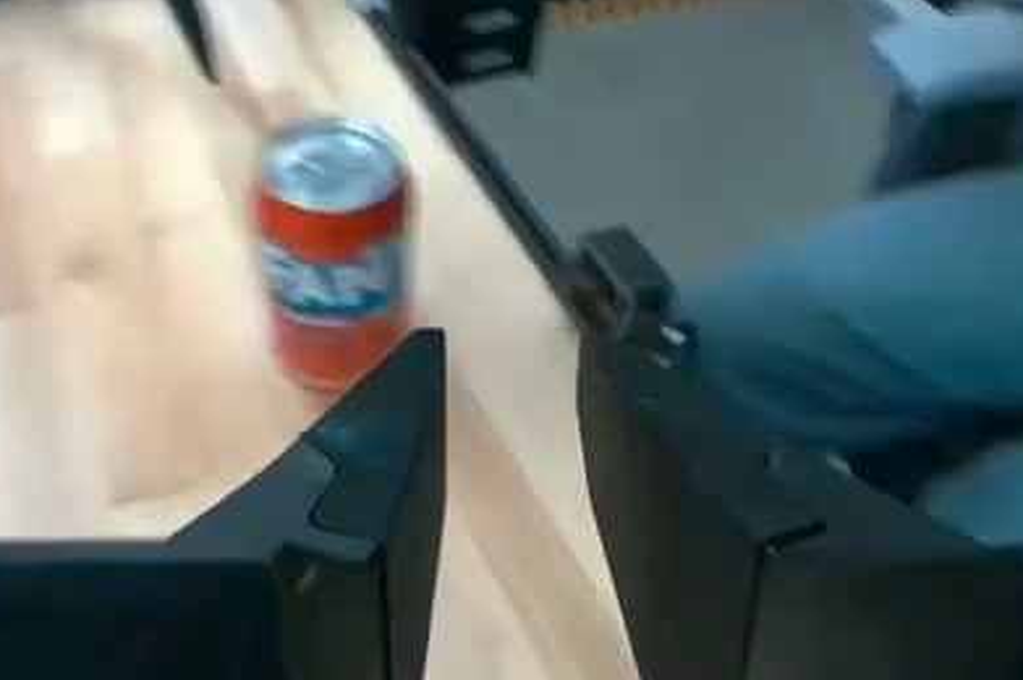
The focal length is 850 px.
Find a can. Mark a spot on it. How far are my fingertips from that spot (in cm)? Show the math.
Where the fingertips would meet: at (515, 367), depth ≈ 11.0 cm
Can: at (333, 189), depth ≈ 32.0 cm
Ahead = object depth − fingertip depth = 32.0 − 11.0 = 21.0 cm
Right of the fingertips ≈ -4.9 cm
Down from the fingertips ≈ -3.0 cm
Straight-line distance = √(ahead² + right² + down²) = √(21.0² + (-4.9)² + (-3.0)²) = 21.8 cm
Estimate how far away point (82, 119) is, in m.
0.524
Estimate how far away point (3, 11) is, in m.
0.594
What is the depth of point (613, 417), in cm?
8.8
